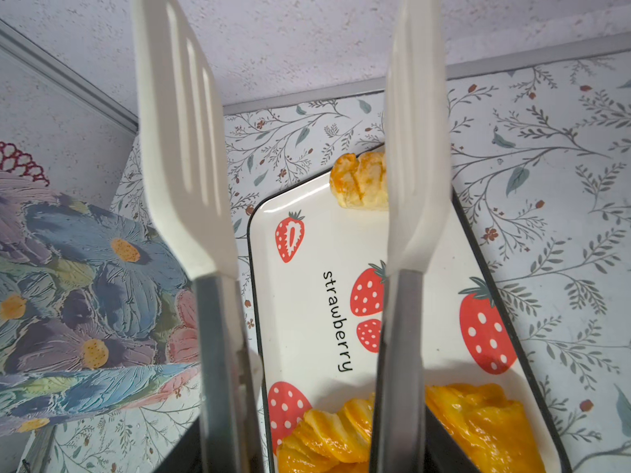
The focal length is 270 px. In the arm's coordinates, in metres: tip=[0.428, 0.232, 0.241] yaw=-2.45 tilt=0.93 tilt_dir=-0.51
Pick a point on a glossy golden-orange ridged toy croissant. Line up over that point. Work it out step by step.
Glossy golden-orange ridged toy croissant: pixel (324, 454)
Going straight down, the gripper lands at: (314, 395)
Error right in the picture ≈ -0.081 m (measured parallel to the ground, though from here the point appears right of the landing spot)
Error up in the picture ≈ -0.070 m
Picture right, in the arm's axes = (cos(yaw), sin(yaw)) = (cos(-2.45), sin(-2.45)) = (-0.770, -0.638)
Picture up, in the arm's axes = (-sin(yaw), cos(yaw)) = (0.638, -0.770)
Move = error right · picture right + error up · picture up = -0.081 · (-0.770, -0.638) + (-0.070) · (0.638, -0.770) = (0.018, 0.106) m
Goal = tip + move = (0.428, 0.232) + (0.018, 0.106) = (0.446, 0.338) m
Length of the move = √(0.018² + 0.106²) = 0.108 m
Already lined up (within 0.02 m)? 0.108 ≥ 0.02, so no
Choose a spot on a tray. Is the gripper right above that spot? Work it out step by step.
Tray: pixel (318, 352)
Going straight down, the gripper lands at: (314, 395)
Error right in the picture ≈ -0.100 m
Error up in the picture ≈ 0.014 m
Picture right, in the arm's axes = (cos(yaw), sin(yaw)) = (cos(-2.45), sin(-2.45)) = (-0.770, -0.638)
Picture up, in the arm's axes = (-sin(yaw), cos(yaw)) = (0.638, -0.770)
Move = error right · picture right + error up · picture up = -0.100 · (-0.770, -0.638) + 0.014 · (0.638, -0.770) = (0.086, 0.053) m
Goal = tip + move = (0.428, 0.232) + (0.086, 0.053) = (0.514, 0.285) m
Length of the move = √(0.086² + 0.053²) = 0.101 m
Lined up (within 0.02 m)? 0.101 ≥ 0.02, so no
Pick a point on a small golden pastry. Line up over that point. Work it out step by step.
Small golden pastry: pixel (359, 179)
Going straight down, the gripper lands at: (314, 395)
Error right in the picture ≈ -0.023 m (measured parallel to the ground, though from here the point appears right of the landing spot)
Error up in the picture ≈ 0.182 m
Picture right, in the arm's axes = (cos(yaw), sin(yaw)) = (cos(-2.45), sin(-2.45)) = (-0.770, -0.638)
Picture up, in the arm's axes = (-sin(yaw), cos(yaw)) = (0.638, -0.770)
Move = error right · picture right + error up · picture up = -0.023 · (-0.770, -0.638) + 0.182 · (0.638, -0.770) = (0.134, -0.125) m
Goal = tip + move = (0.428, 0.232) + (0.134, -0.125) = (0.562, 0.107) m
Length of the move = √(0.134² + (-0.125)²) = 0.183 m
Already lined up (within 0.02 m)? 0.183 ≥ 0.02, so no
